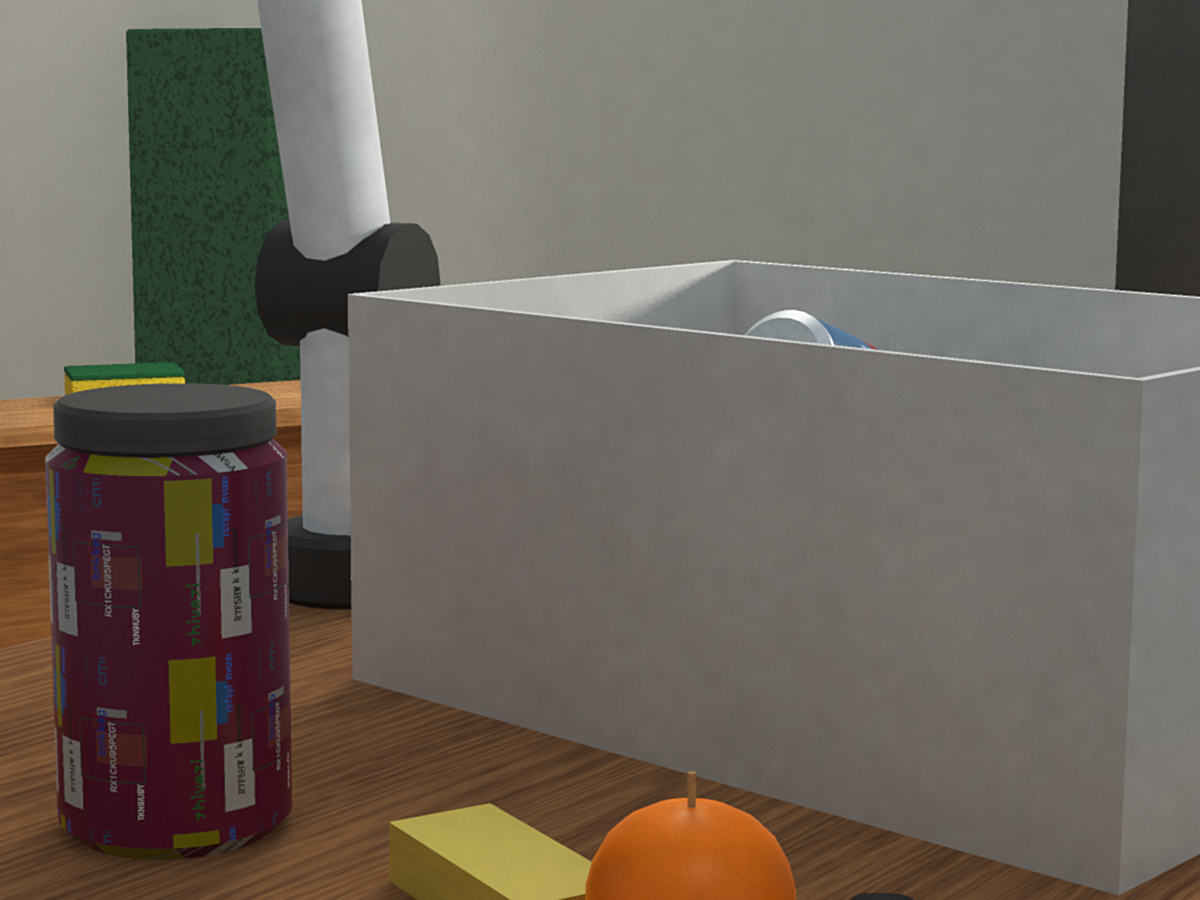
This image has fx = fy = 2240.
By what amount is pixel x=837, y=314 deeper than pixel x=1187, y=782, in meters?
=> 0.342
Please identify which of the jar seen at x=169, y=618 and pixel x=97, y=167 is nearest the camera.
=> jar seen at x=169, y=618
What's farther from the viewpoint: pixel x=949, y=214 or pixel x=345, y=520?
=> pixel x=949, y=214
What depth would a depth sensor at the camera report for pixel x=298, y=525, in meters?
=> 1.144
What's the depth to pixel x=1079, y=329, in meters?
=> 1.010
